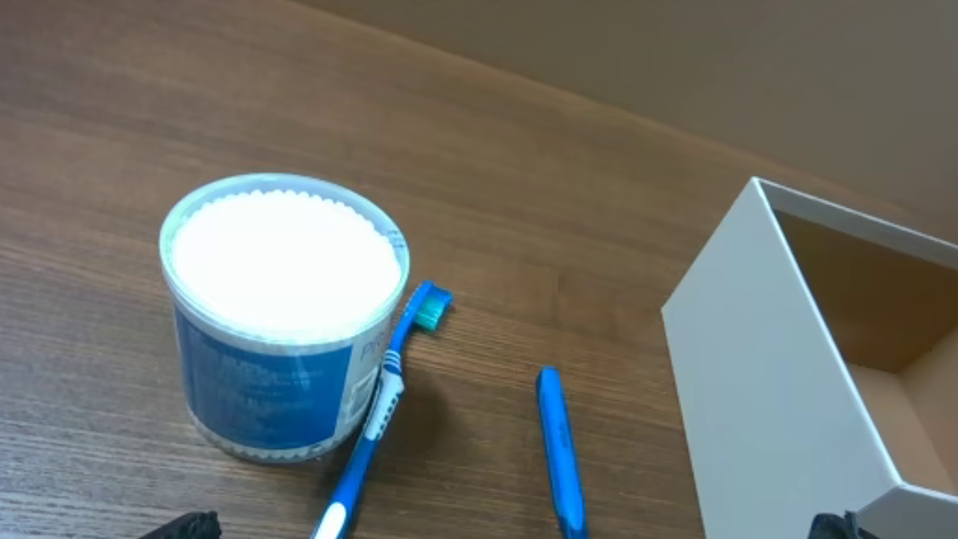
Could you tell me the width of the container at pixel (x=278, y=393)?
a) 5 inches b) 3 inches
b) 3 inches
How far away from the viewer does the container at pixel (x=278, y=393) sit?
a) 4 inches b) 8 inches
b) 8 inches
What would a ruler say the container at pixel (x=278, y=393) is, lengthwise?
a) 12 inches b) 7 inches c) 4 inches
c) 4 inches
